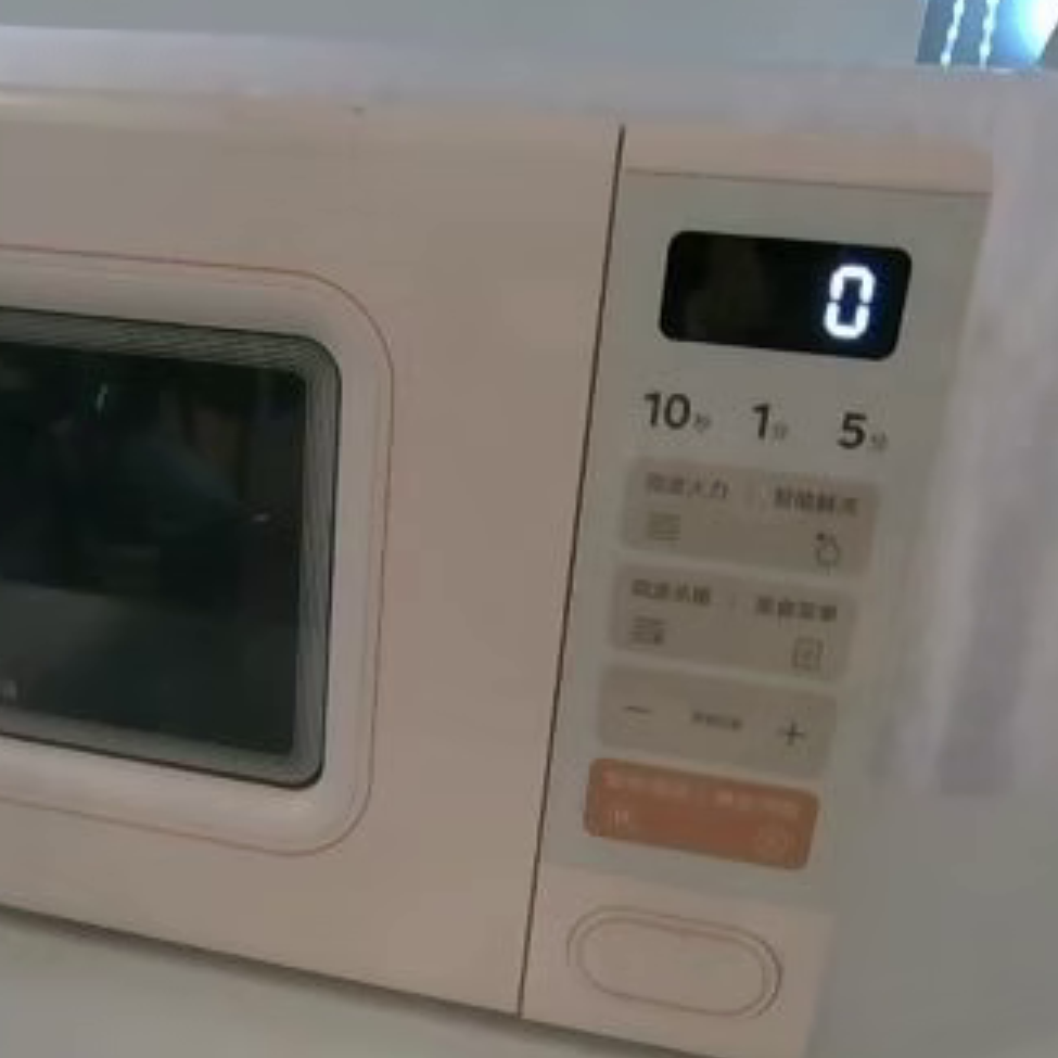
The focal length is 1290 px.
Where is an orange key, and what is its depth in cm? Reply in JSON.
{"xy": [698, 815], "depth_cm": 33.1}
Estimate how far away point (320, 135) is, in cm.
29.5
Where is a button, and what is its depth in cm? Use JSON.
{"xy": [672, 965], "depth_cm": 34.9}
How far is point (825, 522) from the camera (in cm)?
29.8
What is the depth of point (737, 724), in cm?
32.0
